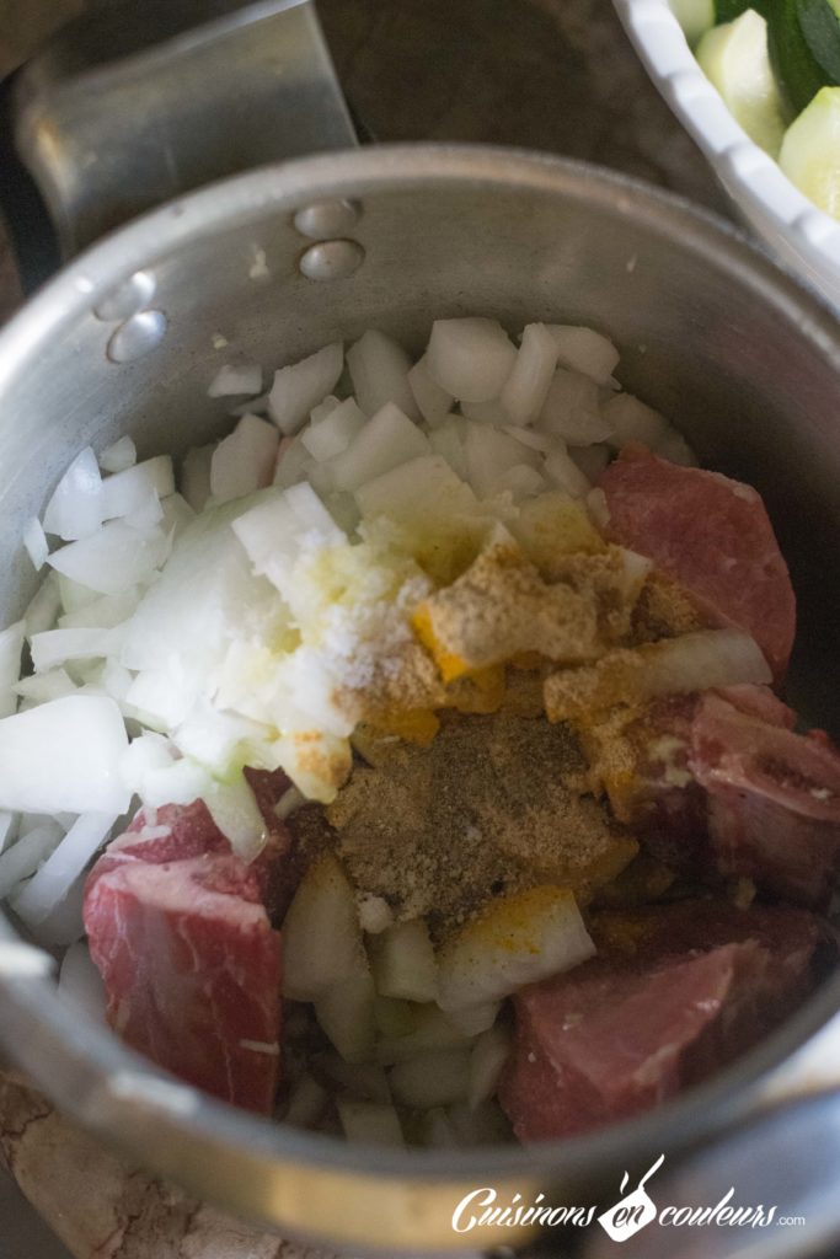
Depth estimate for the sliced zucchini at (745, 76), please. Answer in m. Close to 0.403 meters.
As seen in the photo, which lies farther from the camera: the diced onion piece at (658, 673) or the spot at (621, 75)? The spot at (621, 75) is more distant.
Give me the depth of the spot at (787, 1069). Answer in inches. Estimated at 11.7 inches.
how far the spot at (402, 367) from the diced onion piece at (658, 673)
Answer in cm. About 9.6 centimeters apart.
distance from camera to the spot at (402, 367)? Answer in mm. It's roughly 398 millimeters from the lens.
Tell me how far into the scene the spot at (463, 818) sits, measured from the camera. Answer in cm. Estimated at 36.4 centimeters.
